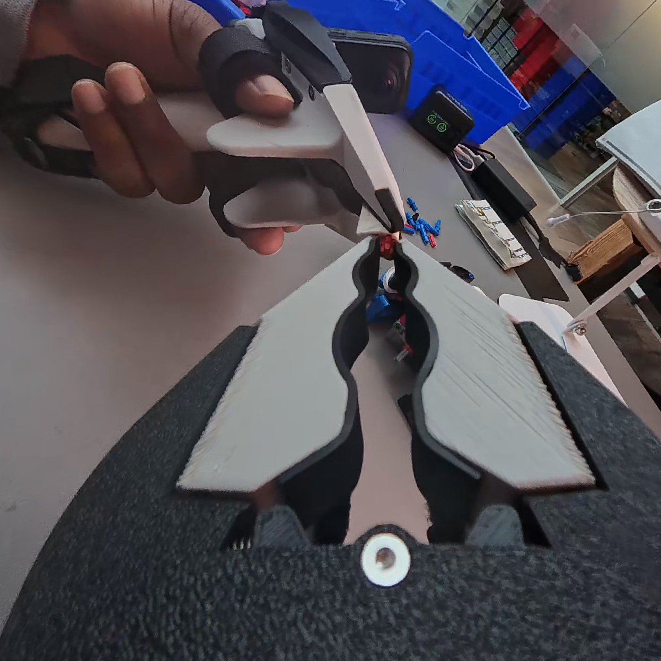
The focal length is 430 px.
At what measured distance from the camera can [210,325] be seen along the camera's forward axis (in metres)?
0.234

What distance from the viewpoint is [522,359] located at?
0.083 meters

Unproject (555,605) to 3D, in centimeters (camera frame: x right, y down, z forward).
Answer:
(2.6, 3.0, 4.8)

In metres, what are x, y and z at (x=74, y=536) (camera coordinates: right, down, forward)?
(-0.033, 0.027, 0.067)

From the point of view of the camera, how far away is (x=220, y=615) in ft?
0.173

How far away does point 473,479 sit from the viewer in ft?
0.219

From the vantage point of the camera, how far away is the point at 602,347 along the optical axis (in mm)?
518

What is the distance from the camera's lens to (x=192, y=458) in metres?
0.074

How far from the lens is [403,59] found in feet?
0.780

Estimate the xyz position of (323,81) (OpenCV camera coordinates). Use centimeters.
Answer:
(-0.2, -9.8, 15.8)

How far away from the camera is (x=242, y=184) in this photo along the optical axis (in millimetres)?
193

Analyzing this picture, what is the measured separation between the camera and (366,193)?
0.495 ft
